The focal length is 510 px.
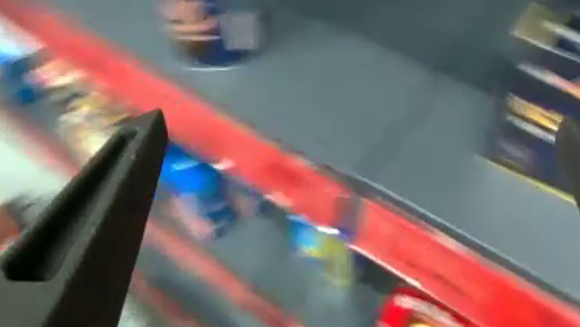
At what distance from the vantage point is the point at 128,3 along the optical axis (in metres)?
0.48

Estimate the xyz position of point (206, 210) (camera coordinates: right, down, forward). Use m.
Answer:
(-0.115, 0.065, 0.739)

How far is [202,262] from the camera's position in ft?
2.61

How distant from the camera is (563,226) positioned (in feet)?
1.05

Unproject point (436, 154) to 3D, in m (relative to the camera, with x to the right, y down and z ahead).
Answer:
(0.106, -0.007, 0.361)

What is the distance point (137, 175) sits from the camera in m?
0.11

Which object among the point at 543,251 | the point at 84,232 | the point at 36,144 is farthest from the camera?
the point at 36,144

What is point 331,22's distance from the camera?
449 mm

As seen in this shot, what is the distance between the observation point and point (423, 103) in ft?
1.27

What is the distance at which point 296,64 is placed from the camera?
1.385 feet

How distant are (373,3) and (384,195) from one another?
0.20m

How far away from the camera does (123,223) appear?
0.10 metres

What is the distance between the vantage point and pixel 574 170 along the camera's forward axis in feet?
0.36

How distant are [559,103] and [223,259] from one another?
1.927ft

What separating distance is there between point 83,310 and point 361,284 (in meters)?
0.68

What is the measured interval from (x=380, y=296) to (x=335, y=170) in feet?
1.36

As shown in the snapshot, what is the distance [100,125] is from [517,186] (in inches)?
23.56

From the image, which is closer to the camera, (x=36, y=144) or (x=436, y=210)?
(x=436, y=210)

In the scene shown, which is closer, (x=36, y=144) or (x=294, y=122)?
(x=294, y=122)

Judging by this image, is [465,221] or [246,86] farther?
[246,86]

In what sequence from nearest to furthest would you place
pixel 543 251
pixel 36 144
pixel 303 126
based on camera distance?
pixel 543 251 < pixel 303 126 < pixel 36 144

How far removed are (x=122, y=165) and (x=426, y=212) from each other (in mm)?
265

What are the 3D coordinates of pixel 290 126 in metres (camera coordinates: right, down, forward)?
(0.002, -0.028, 0.384)
